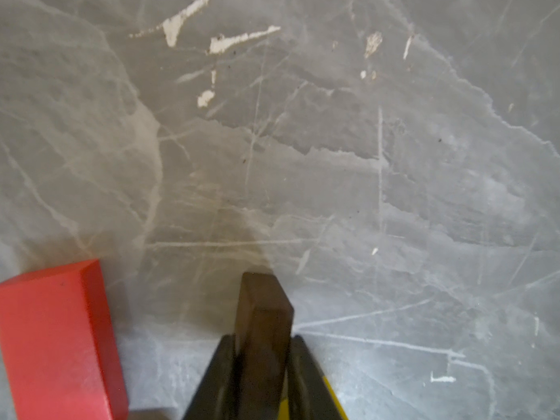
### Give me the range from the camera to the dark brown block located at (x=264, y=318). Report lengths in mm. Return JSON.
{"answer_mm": 85}

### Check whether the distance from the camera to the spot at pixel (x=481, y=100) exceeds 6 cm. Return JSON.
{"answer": true}

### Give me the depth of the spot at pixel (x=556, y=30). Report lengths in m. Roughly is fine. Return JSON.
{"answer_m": 0.14}

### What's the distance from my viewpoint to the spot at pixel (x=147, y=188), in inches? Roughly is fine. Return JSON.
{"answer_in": 4}

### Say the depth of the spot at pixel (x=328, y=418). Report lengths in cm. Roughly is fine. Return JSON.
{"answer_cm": 6}

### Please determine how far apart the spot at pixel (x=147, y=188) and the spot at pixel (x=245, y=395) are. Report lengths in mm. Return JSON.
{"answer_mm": 76}

